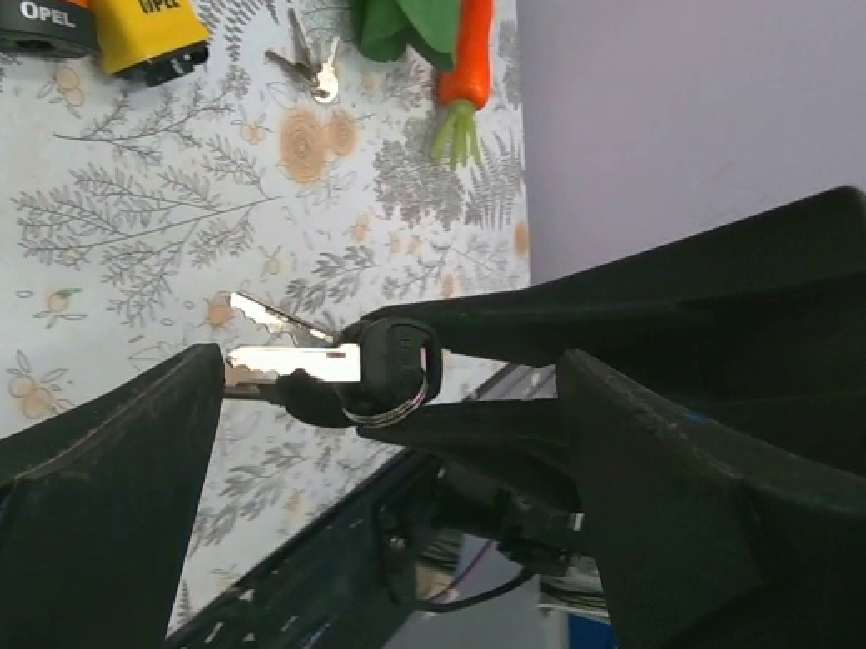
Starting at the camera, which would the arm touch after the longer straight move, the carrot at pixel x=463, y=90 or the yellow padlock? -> the carrot
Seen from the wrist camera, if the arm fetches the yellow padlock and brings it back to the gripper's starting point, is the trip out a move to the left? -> yes
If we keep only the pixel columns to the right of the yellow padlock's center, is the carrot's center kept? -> yes
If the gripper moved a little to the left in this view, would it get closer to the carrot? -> no
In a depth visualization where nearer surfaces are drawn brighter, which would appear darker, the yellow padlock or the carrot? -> the carrot
